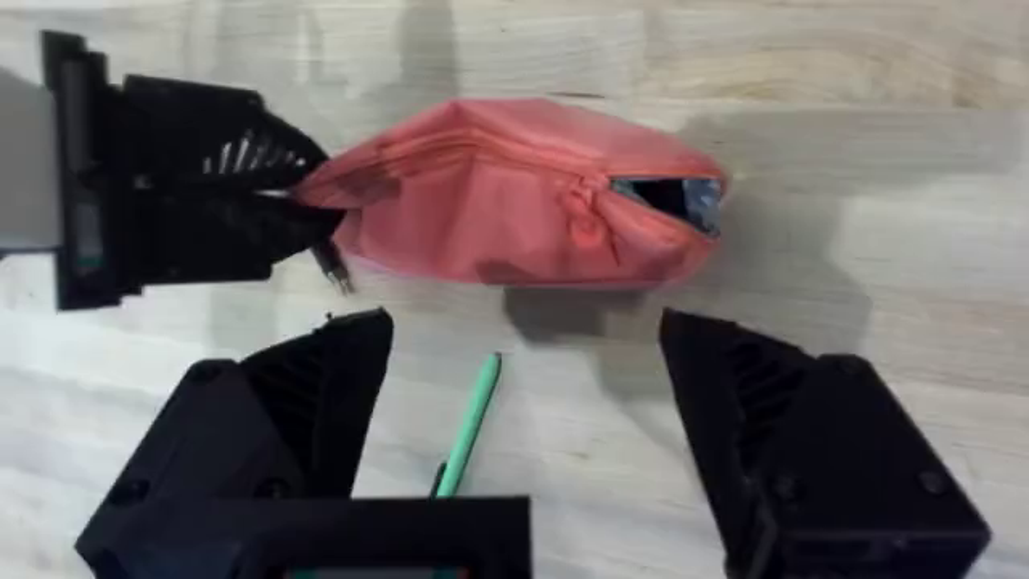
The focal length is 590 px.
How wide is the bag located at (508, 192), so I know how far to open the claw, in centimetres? About 9 cm across.
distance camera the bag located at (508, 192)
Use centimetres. 28 cm or so.
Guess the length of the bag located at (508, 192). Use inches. My estimate is 8 in.
